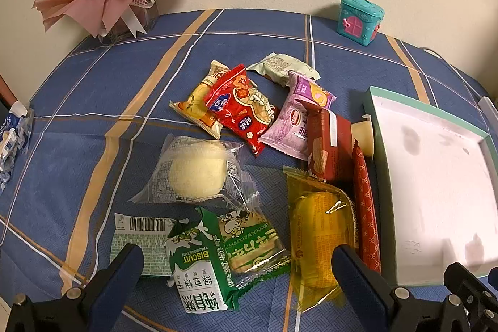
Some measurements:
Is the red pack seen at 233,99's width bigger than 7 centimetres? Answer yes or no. no
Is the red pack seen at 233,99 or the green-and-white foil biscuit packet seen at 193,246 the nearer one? the green-and-white foil biscuit packet
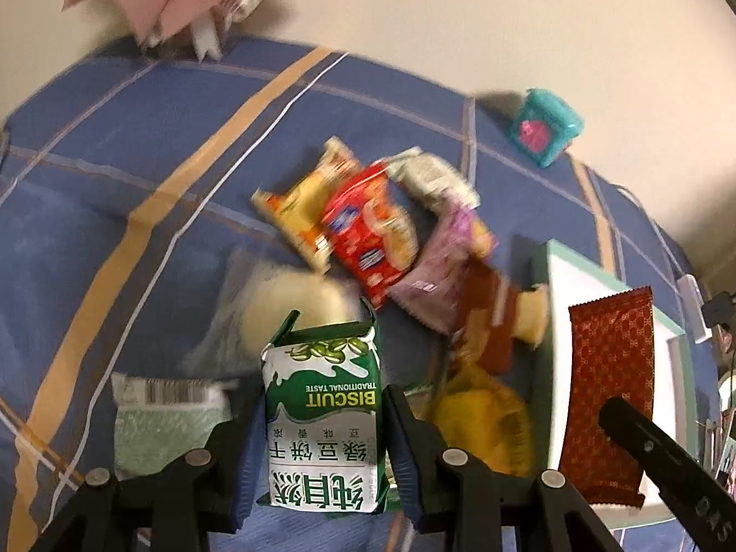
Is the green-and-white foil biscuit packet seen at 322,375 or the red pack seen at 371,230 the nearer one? the green-and-white foil biscuit packet
